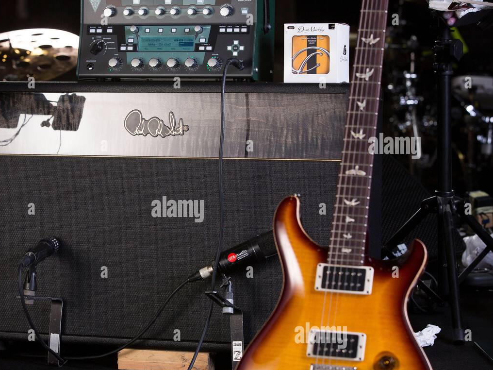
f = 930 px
the guitar amplifier at 141,198 camera depth	1.7 metres.
estimated depth of the black dynamic microphone at 241,255	1.7 metres.
the black mic cable at 221,240 distance from lens	1.7 metres.
camera-to-wooden shim block at 165,361 distance	1.8 metres.
camera-to-point at 10,163 distance	1.8 metres.
nearer to lens (the point at 358,223 / the point at 35,239)	The point at 358,223.
the guitar amplifier at 141,198–the wooden shim block at 165,361 distance	0.3 metres.
estimated depth of the point at 215,132	1.7 metres.
